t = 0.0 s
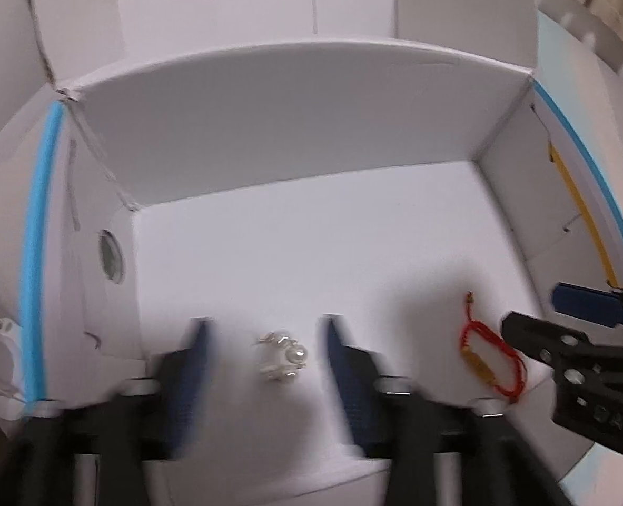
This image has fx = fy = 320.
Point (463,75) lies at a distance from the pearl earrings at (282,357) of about 23.0 cm.
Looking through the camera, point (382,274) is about 23.2 cm away.
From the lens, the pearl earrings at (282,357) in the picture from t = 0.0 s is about 19.8 cm away.
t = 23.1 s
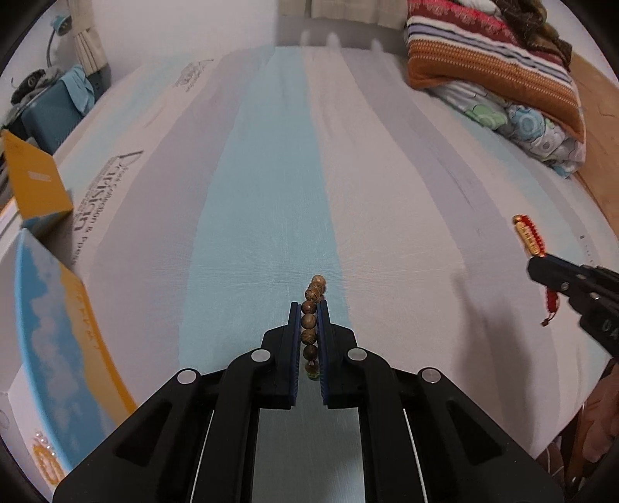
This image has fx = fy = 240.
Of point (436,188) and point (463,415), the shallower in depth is point (463,415).
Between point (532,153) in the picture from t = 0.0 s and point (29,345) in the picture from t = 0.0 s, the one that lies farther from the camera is point (532,153) in the picture from t = 0.0 s.
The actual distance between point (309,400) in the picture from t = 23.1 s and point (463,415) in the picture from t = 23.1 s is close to 14.5 cm.
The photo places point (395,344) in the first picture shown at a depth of 21.4 cm.
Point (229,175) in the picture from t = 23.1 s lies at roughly 29.9 cm from the camera.
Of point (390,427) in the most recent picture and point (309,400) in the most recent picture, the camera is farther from point (309,400) in the most recent picture.
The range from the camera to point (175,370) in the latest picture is 16.7 cm.
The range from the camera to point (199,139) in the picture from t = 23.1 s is 35.7 cm.
